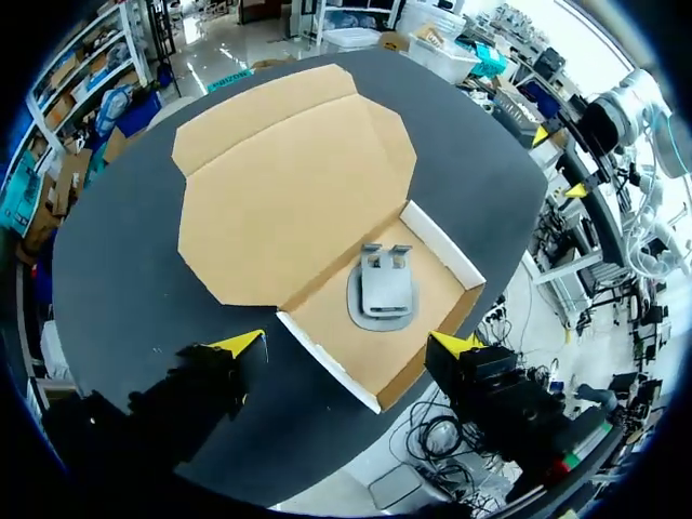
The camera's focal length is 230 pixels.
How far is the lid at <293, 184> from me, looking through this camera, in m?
0.185m
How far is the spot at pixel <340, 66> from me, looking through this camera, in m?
0.433m
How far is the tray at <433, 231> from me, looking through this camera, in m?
0.260m
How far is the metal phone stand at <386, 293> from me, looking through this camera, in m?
0.237m
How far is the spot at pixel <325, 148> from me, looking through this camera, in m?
0.194m
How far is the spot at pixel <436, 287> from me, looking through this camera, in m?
0.270m
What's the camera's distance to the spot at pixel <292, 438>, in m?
0.188m
